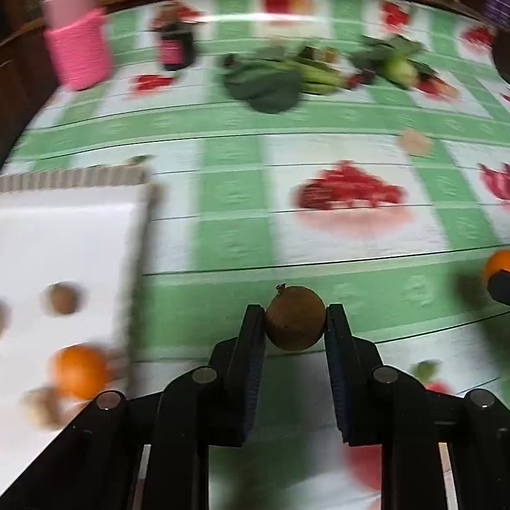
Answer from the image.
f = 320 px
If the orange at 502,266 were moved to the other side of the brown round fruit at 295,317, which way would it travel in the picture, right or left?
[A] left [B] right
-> [A] left
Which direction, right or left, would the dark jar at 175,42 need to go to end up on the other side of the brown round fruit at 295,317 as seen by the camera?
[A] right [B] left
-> [A] right
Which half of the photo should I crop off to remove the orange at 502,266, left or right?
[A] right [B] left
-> [A] right
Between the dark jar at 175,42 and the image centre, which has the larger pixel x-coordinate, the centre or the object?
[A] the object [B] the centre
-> [B] the centre
